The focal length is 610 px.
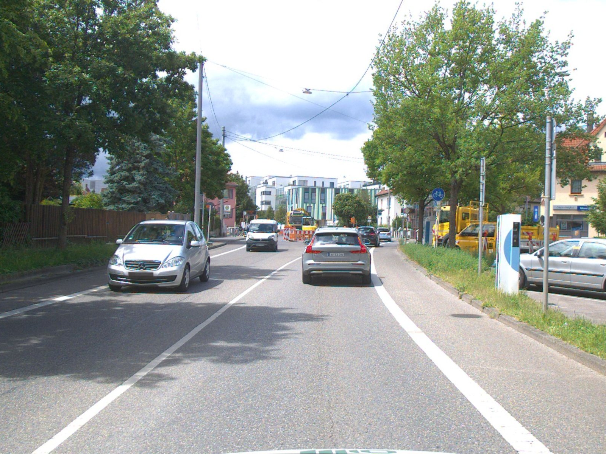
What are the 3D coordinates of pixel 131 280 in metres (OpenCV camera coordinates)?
(-3.94, 1.17, 14.15)

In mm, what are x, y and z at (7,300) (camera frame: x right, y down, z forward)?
(-5758, 1373, 12069)

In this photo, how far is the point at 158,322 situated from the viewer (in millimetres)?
9840

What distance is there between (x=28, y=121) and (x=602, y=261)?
713 inches

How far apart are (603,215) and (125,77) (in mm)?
32112

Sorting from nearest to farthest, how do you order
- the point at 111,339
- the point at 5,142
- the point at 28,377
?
the point at 28,377
the point at 111,339
the point at 5,142

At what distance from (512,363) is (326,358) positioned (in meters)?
2.14

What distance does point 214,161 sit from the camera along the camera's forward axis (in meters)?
54.2

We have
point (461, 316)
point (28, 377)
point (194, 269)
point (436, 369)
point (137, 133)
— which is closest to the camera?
point (28, 377)

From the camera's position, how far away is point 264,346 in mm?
7854

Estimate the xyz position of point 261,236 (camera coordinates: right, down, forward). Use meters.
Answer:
(-2.40, 0.55, 35.71)

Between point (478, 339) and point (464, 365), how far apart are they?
1787mm

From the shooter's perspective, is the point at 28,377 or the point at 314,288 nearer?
the point at 28,377

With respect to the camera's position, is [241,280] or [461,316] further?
[241,280]

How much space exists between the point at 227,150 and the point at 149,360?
1963 inches

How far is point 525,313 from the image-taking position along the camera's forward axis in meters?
9.71

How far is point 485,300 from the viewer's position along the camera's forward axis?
39.5 ft

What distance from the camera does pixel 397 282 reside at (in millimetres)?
16936

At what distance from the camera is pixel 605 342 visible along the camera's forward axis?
7.39 m

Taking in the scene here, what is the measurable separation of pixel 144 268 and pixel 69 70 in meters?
6.10

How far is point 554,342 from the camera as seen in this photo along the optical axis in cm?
804

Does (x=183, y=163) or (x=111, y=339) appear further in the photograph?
(x=183, y=163)

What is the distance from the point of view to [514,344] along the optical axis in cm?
809
